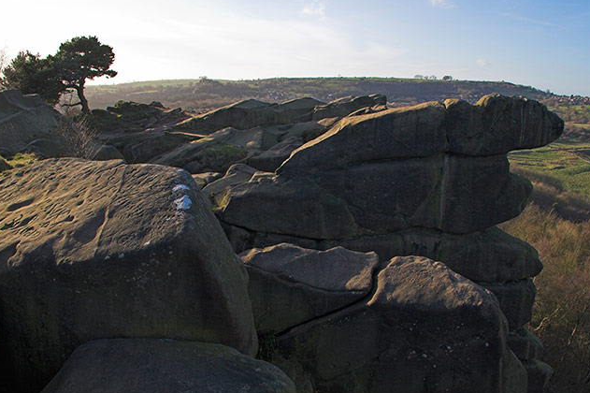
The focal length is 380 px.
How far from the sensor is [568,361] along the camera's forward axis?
611 inches

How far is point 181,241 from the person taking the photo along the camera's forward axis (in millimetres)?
3966

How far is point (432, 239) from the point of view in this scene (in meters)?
11.0

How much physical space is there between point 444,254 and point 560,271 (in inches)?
655

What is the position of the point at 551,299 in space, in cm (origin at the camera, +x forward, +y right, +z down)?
(1846, 1246, 503)

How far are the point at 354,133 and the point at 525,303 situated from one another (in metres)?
6.96

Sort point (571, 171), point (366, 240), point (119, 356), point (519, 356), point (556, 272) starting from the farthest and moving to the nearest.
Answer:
point (571, 171)
point (556, 272)
point (366, 240)
point (519, 356)
point (119, 356)

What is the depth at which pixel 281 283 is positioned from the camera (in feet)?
21.6

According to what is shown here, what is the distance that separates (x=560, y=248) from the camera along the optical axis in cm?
2715

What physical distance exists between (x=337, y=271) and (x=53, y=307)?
4379mm

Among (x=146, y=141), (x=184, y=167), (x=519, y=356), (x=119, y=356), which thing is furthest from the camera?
(x=146, y=141)

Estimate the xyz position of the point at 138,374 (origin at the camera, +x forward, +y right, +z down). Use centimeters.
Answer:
(355, -146, 166)

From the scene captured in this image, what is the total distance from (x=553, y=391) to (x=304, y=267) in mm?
11574

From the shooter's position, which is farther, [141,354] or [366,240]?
[366,240]

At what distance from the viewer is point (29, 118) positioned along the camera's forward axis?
1820cm

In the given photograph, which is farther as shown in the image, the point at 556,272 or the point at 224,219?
the point at 556,272

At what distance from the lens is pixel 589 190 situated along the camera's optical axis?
54.9 metres

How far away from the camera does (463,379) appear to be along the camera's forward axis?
5.76 m

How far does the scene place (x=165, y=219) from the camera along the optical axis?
4.16m

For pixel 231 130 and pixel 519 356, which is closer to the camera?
pixel 519 356

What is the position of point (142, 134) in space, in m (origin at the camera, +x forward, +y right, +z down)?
(21.41, -8.46, -3.45)

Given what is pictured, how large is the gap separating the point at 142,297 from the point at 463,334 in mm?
4557

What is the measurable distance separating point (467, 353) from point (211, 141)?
1279 cm
